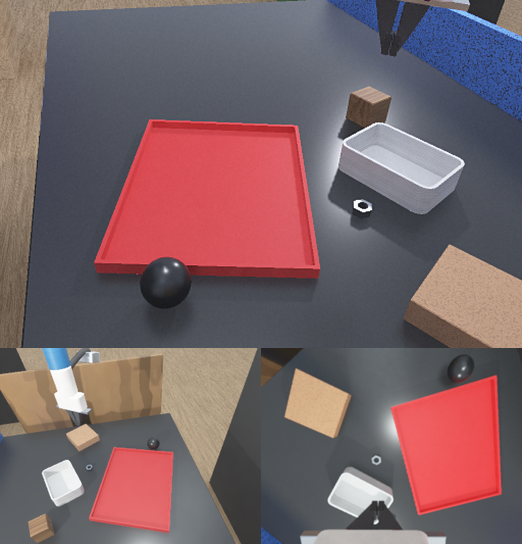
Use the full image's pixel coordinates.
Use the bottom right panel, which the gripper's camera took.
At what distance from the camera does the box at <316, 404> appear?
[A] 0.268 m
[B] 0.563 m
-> [A] 0.268 m
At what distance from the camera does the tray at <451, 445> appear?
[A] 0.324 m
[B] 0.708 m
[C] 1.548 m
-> [A] 0.324 m
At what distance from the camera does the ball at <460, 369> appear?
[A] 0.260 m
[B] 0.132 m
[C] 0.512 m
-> [A] 0.260 m
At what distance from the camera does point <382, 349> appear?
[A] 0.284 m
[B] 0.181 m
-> [A] 0.284 m
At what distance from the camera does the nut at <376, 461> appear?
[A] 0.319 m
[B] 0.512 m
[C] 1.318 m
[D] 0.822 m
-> [A] 0.319 m
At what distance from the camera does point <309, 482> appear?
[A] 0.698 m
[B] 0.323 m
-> [B] 0.323 m
